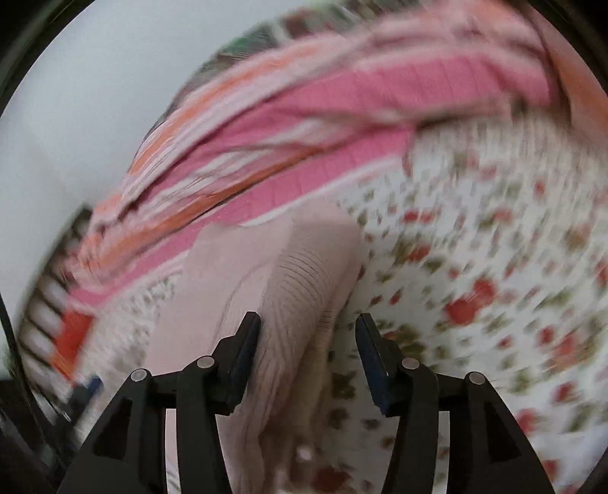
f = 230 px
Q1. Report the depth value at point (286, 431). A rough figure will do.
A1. 0.10 m

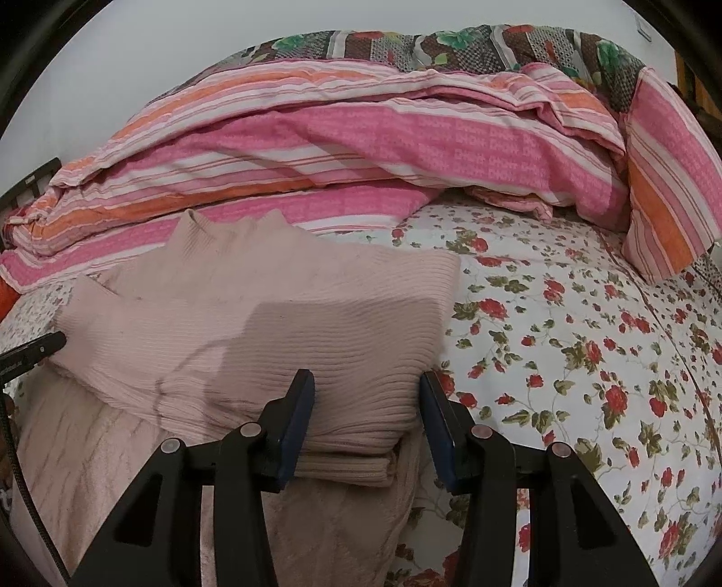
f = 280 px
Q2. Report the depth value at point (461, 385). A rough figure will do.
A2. 0.13 m

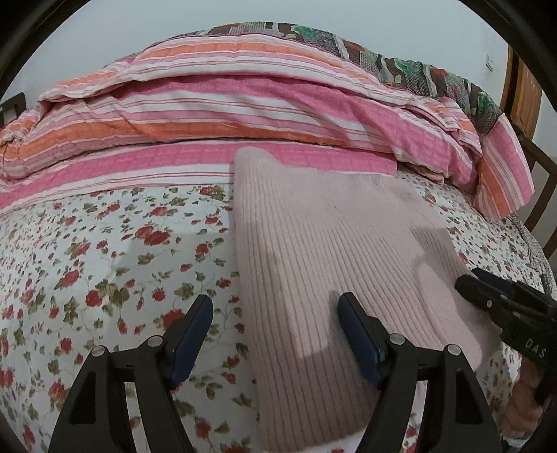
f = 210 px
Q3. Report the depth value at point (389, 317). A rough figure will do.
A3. 0.11 m

